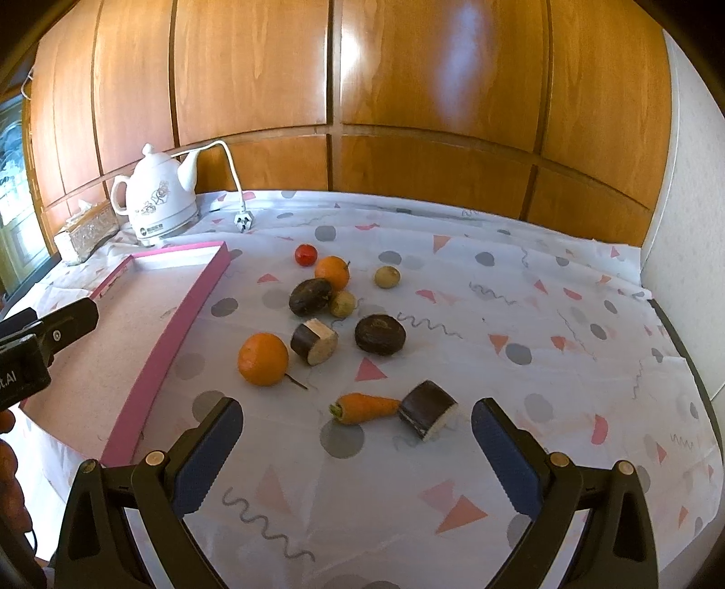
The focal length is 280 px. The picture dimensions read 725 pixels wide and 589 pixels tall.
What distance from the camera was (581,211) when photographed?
40.9 centimetres

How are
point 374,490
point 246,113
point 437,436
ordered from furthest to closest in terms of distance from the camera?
point 246,113, point 437,436, point 374,490

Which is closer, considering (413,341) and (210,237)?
(413,341)

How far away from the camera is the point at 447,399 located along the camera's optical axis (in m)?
0.17

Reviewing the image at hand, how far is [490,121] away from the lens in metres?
0.36

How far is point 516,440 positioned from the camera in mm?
72

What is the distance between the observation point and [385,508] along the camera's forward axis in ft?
0.45

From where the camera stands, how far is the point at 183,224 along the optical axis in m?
0.45

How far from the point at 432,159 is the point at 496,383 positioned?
0.41m

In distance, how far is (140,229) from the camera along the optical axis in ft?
1.32

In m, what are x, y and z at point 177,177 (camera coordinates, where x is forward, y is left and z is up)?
(0.395, 0.333, 0.256)

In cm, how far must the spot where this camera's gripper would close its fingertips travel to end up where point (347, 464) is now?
6.7

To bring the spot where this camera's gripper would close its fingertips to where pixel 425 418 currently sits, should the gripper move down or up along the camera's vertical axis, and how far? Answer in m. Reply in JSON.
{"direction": "down", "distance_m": 0.028}

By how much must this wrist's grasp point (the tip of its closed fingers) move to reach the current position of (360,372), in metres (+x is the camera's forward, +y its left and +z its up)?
(0.094, -0.002, -0.010)

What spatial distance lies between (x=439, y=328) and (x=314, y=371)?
12.8 centimetres

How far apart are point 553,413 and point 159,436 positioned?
31.9 cm

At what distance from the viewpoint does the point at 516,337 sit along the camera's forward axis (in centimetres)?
25.7

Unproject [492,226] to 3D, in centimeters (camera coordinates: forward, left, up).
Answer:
(45.2, -25.2, 16.3)

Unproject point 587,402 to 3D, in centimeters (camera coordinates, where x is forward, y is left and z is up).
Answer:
(18.8, -22.2, -8.3)

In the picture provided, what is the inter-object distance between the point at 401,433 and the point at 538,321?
0.729ft

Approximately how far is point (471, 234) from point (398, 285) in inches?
8.01

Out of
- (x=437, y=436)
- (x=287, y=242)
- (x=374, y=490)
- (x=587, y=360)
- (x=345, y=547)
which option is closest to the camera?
(x=345, y=547)

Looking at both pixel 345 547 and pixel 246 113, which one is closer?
pixel 345 547

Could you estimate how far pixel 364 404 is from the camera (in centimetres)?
18.2

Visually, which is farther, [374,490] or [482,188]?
[482,188]

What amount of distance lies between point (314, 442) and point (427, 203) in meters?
0.45

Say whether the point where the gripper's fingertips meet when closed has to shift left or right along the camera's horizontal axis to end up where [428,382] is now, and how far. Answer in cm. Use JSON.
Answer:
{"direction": "right", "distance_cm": 4.8}
